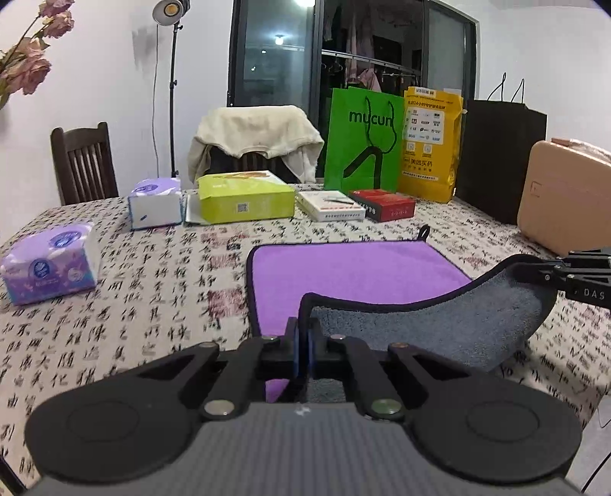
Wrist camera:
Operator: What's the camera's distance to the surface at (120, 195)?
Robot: 1.153 m
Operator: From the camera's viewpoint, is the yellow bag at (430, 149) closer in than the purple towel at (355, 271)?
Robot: no
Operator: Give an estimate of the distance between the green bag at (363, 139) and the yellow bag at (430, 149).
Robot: 0.200 m
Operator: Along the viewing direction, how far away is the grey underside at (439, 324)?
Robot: 0.186 m
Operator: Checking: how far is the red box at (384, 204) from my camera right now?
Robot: 0.529 m
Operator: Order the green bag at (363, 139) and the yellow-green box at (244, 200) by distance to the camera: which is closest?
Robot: the yellow-green box
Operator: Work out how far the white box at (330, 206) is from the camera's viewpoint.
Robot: 0.530 m
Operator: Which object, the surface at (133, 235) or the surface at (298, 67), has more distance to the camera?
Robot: the surface at (298, 67)
